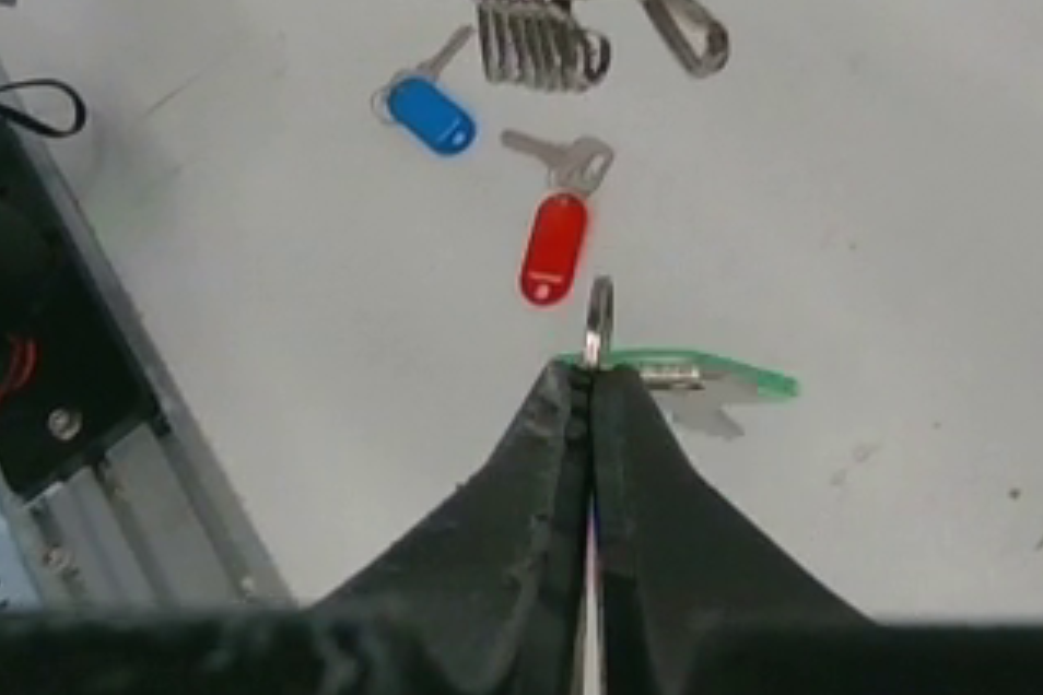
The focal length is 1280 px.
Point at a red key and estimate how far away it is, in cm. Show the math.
Location: (559, 224)
Edges: (541, 302), (567, 194)
Span in pixels = sqrt((567 - 541)**2 + (302 - 194)**2) = 111 px
True span ~ 4.6 cm
Depth = focal length * true span / span in pixels = 1280 * 4.6 / 111 = 53.0 cm
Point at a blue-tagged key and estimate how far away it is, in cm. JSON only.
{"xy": [414, 103], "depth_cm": 56.9}
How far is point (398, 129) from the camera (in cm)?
57.3
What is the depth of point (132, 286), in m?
0.572
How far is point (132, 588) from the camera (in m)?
0.508
